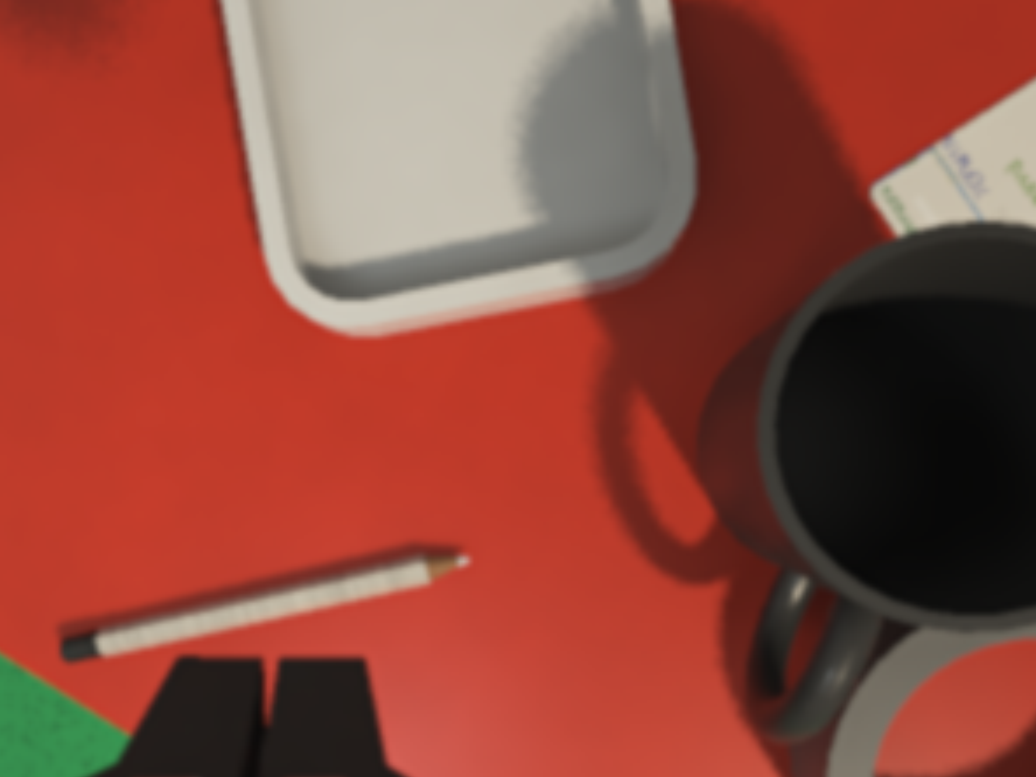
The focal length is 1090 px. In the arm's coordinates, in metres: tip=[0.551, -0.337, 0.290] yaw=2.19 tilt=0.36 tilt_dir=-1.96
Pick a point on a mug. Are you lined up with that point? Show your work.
Mug: pixel (946, 449)
Spot straight below the gripper: (465, 568)
Gap right in the image ≈ 0.131 m
Gap up in the image ≈ 0.036 m
Image right, in the arm's axes = (cos(yaw), sin(yaw)) = (cos(2.19), sin(2.19)) = (-0.580, 0.814)
Image up, in the arm's axes = (-sin(yaw), cos(yaw)) = (-0.814, -0.580)
Move = gap right · image right + gap up · image up = 0.131 · (-0.580, 0.814) + 0.036 · (-0.814, -0.580) = (-0.105, 0.086) m
Target = tip + move = (0.551, -0.337) + (-0.105, 0.086) = (0.446, -0.251) m
Length of the move = √((-0.105)² + 0.086²) = 0.136 m
Lined up (within 0.02 m)? 0.136 ≥ 0.02, so no
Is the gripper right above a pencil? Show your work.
Pencil: pixel (257, 607)
Spot straight below the gripper: (465, 568)
Gap right in the image ≈ -0.062 m
Gap up in the image ≈ -0.013 m
Image right, in the arm's axes = (cos(yaw), sin(yaw)) = (cos(2.19), sin(2.19)) = (-0.580, 0.814)
Image up, in the arm's axes = (-sin(yaw), cos(yaw)) = (-0.814, -0.580)
Move = gap right · image right + gap up · image up = -0.062 · (-0.580, 0.814) + (-0.013) · (-0.814, -0.580) = (0.047, -0.043) m
Target = tip + move = (0.551, -0.337) + (0.047, -0.043) = (0.598, -0.380) m
Length of the move = √(0.047² + (-0.043)²) = 0.064 m
Lined up (within 0.02 m)? 0.064 ≥ 0.02, so no
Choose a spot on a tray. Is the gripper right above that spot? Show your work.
Tray: pixel (449, 71)
Spot straight below the gripper: (465, 568)
Gap right in the image ≈ -0.006 m
Gap up in the image ≈ 0.144 m
Image right, in the arm's axes = (cos(yaw), sin(yaw)) = (cos(2.19), sin(2.19)) = (-0.580, 0.814)
Image up, in the arm's axes = (-sin(yaw), cos(yaw)) = (-0.814, -0.580)
Move = gap right · image right + gap up · image up = -0.006 · (-0.580, 0.814) + 0.144 · (-0.814, -0.580) = (-0.114, -0.088) m
Target = tip + move = (0.551, -0.337) + (-0.114, -0.088) = (0.437, -0.425) m
Length of the move = √((-0.114)² + (-0.088)²) = 0.144 m
Lined up (within 0.02 m)? 0.144 ≥ 0.02, so no
